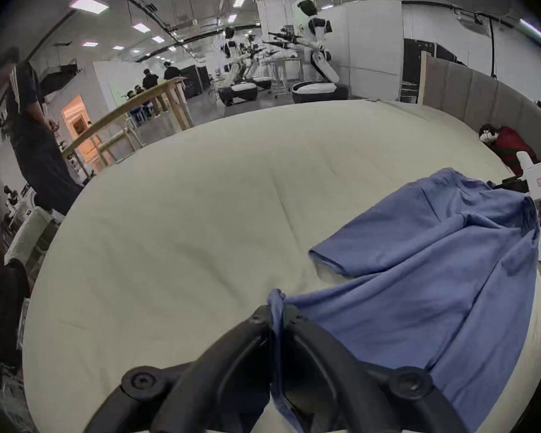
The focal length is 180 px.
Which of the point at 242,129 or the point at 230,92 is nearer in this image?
the point at 242,129

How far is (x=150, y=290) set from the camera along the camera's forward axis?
0.20 m

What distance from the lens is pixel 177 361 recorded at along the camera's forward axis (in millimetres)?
135

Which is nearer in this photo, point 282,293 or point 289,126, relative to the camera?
point 282,293

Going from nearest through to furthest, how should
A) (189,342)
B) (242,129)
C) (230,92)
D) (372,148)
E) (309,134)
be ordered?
(189,342) < (372,148) < (309,134) < (242,129) < (230,92)

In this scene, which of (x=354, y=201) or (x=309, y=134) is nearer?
(x=354, y=201)

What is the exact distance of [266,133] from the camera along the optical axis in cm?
48.9

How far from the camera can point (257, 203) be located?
0.28m

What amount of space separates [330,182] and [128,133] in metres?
2.90

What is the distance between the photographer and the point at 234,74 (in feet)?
8.69

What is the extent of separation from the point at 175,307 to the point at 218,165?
30.7 cm

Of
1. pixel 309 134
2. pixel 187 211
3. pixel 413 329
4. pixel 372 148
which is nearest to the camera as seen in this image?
pixel 413 329

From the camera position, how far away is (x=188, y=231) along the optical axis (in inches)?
10.36

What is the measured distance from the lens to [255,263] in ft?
0.69

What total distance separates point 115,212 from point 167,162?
0.690 ft

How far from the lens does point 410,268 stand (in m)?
0.14

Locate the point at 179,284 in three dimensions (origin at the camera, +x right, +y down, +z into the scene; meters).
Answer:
(-0.114, 0.083, 0.202)

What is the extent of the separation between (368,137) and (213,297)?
1.603ft

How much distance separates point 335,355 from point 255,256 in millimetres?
160

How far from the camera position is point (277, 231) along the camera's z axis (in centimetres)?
23.8

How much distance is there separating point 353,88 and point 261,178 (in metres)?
3.26

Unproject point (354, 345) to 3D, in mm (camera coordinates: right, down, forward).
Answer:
(68, 105, 116)

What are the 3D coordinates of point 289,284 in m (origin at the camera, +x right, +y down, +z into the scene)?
(0.019, 0.072, 0.184)
